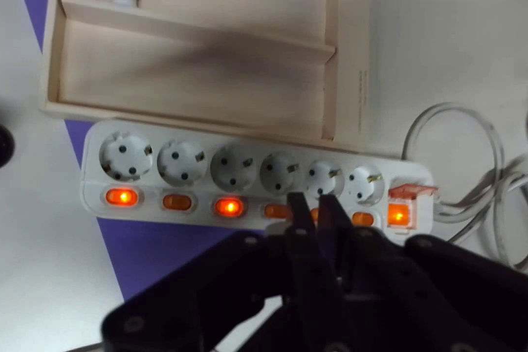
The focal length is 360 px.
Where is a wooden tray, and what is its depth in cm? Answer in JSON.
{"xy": [240, 67], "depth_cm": 34.5}
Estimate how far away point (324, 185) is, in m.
0.337
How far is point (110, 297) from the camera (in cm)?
30.0
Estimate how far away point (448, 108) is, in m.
0.415
